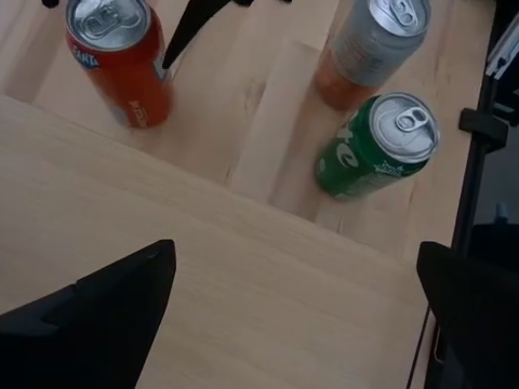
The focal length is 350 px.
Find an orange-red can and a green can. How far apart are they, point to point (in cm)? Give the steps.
Orange-red can: pixel (116, 42), depth: about 22.9 cm
Green can: pixel (382, 147), depth: about 24.3 cm
Offset across the image: about 19.1 cm
Depth offset = 24.3 - 22.9 = 1.4 cm
Straight-line distance = sqrt(offset across the image^2 + depth offset^2) = sqrt(19.1^2 + 1.4^2) = 19.2 cm
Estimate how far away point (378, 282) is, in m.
0.198
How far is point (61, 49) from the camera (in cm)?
33.8
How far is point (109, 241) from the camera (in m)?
0.179
